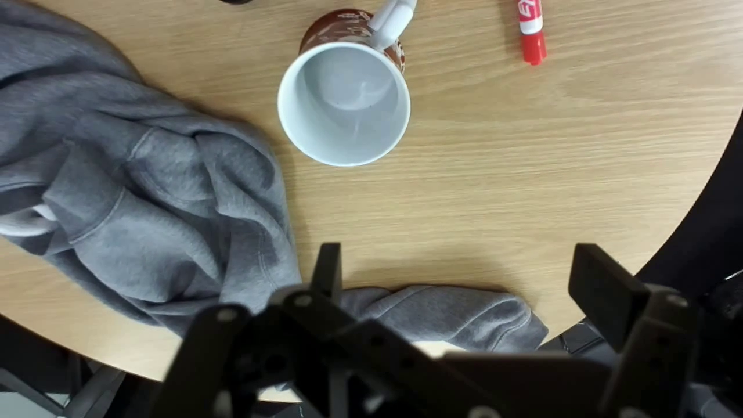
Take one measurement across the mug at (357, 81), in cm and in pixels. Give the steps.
Real size: about 8.2 cm
Edge pixels: (282, 78), (406, 84)
Size in the image = sqrt((406 - 282)^2 + (84 - 78)^2) = 124 px
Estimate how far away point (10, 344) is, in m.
0.982
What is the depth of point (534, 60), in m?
0.352
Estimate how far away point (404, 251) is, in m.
0.506
